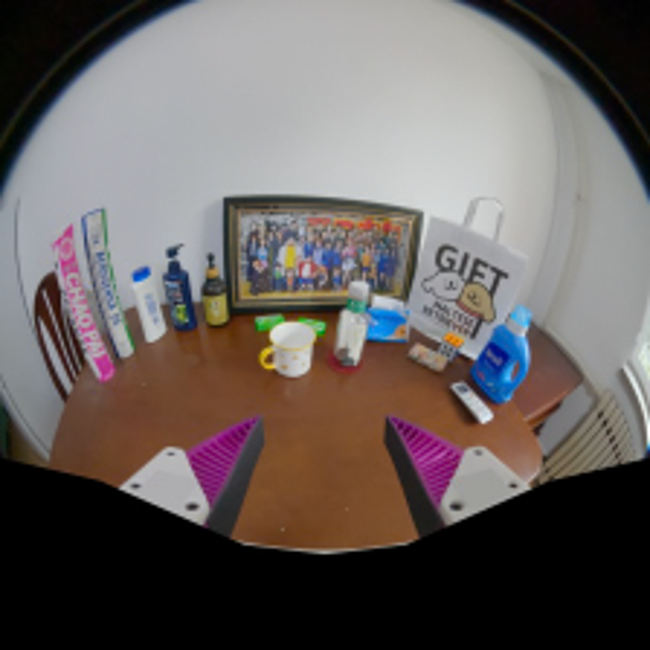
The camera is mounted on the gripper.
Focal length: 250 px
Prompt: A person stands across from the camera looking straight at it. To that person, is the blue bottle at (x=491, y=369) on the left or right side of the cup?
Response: Left

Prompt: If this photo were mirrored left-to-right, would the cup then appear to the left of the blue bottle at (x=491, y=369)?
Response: No

